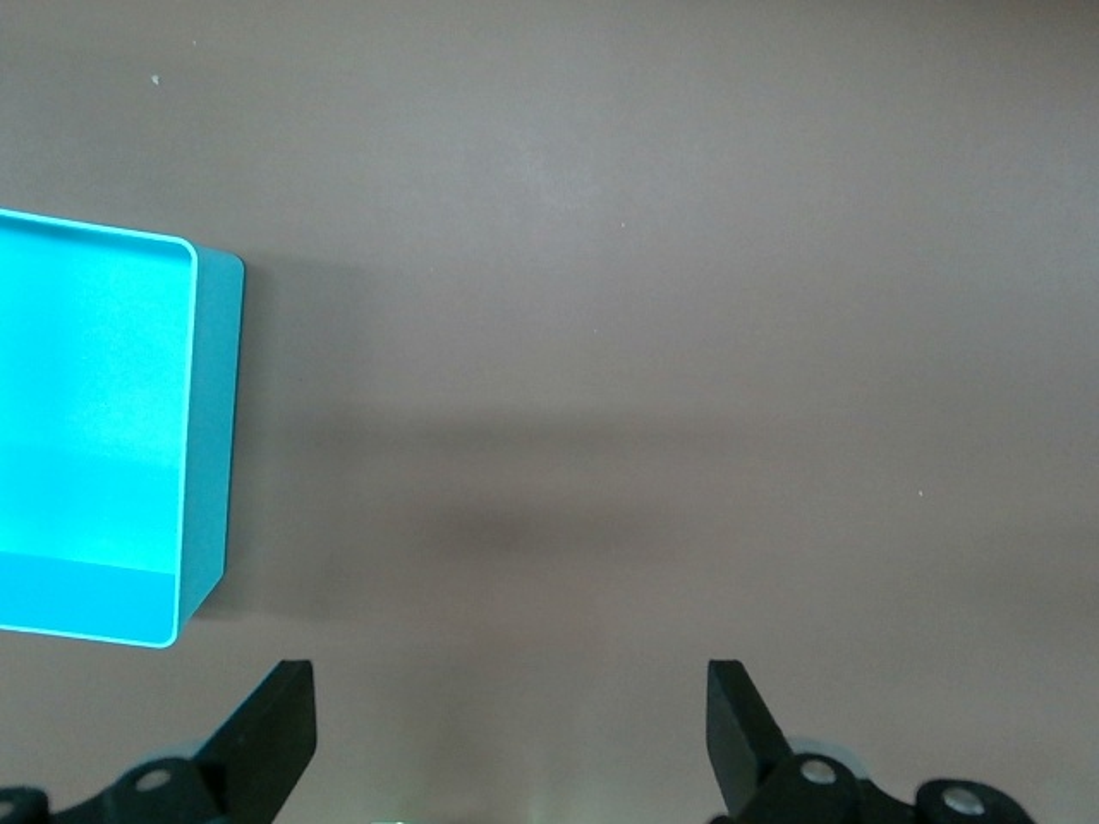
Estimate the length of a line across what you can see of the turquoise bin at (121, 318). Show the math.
True size ≈ 33.2 cm
Edges: (95, 639), (123, 231)
Apparent size = √((123 - 95)² + (639 - 231)²) = 409 px
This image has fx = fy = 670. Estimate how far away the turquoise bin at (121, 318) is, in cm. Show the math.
Distance = focal length × true size / apparent size = 670 × 33.2 / 409 = 54.4 cm
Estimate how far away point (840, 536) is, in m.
0.628
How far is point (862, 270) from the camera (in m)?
0.576
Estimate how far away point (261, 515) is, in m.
0.612
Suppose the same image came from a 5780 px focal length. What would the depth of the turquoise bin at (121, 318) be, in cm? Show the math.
Distance = focal length × true size / apparent size = 5780 × 33.2 / 409 = 469.2 cm
